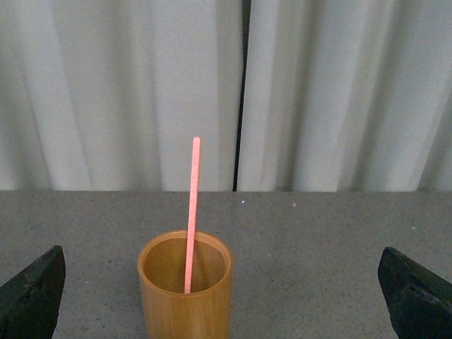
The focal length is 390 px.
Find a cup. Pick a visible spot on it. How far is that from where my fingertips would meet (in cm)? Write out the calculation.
Where the fingertips would meet: at (213, 257), depth ≈ 10.0 cm
Cup: at (187, 325), depth ≈ 30.6 cm
Forward = object depth - fingertip depth = 30.6 - 10.0 = 20.6 cm
Right of the fingertips ≈ -0.4 cm
Down from the fingertips ≈ 10.0 cm
Straight-line distance = sqrt(forward^2 + right^2 + down^2) = sqrt(20.6^2 + (-0.4)^2 + 10.0^2) = 22.9 cm
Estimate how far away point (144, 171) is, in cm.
68.1
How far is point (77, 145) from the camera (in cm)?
61.2
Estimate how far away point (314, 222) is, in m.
0.572
